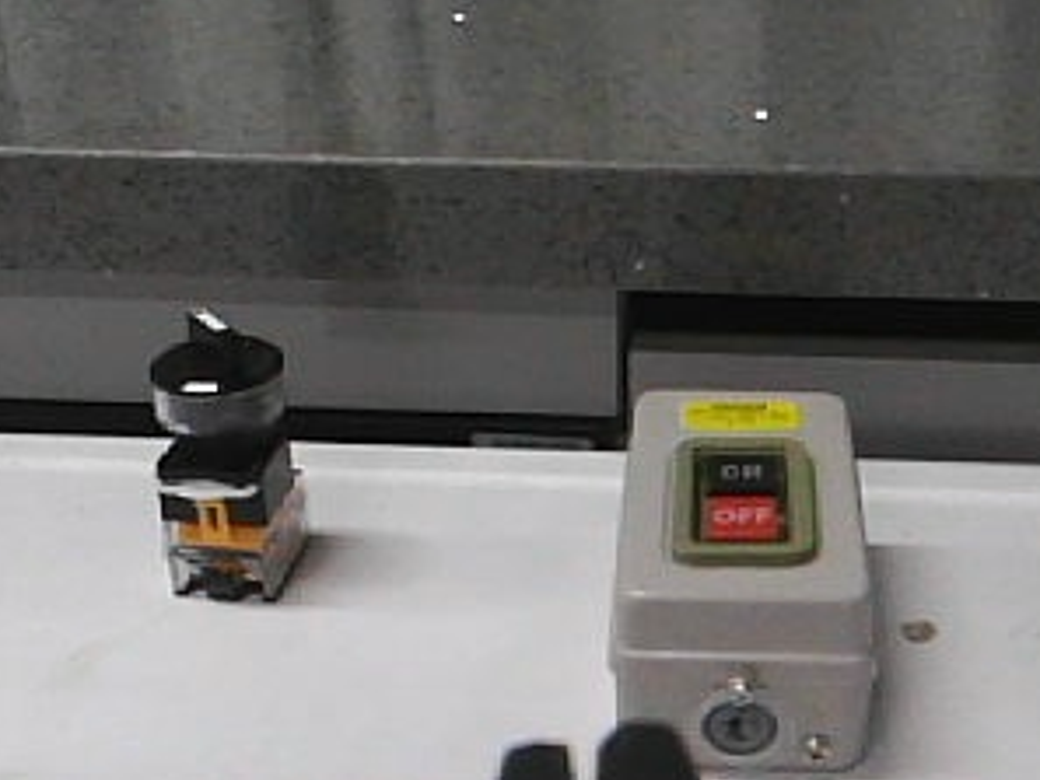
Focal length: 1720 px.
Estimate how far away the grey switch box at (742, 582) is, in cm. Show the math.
Actual size ~ 5.5 cm
Edge pixels: (618, 582), (870, 582)
Size in pixels = 870 - 618 = 252 px
Depth = focal length * actual size / size in pixels = 1720 * 5.5 / 252 = 37.5 cm
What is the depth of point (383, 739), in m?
0.41
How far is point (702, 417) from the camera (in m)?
0.44
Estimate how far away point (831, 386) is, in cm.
52.3
